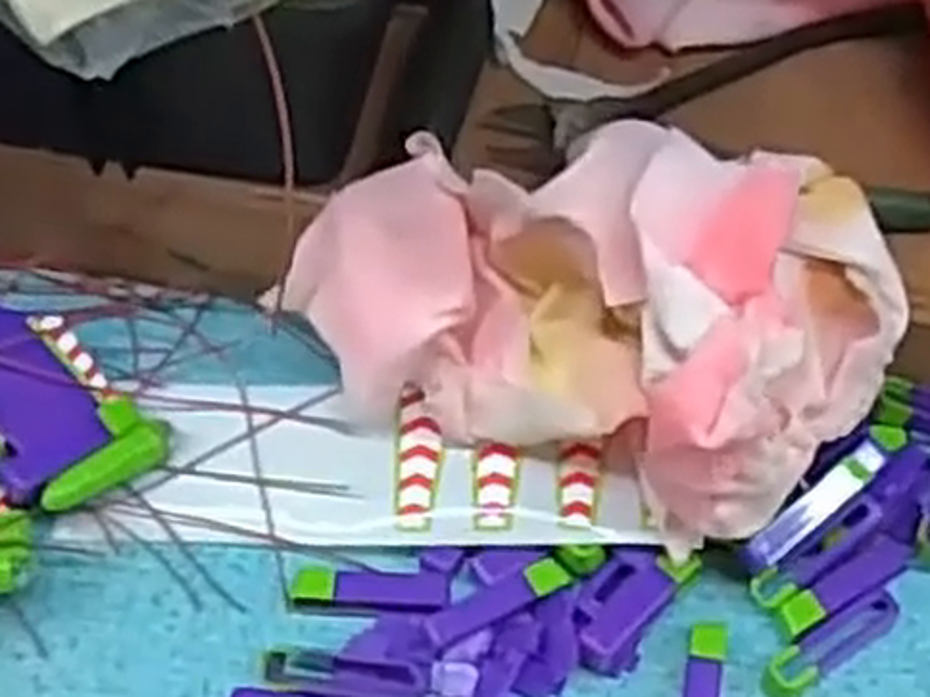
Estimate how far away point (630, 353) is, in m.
0.372
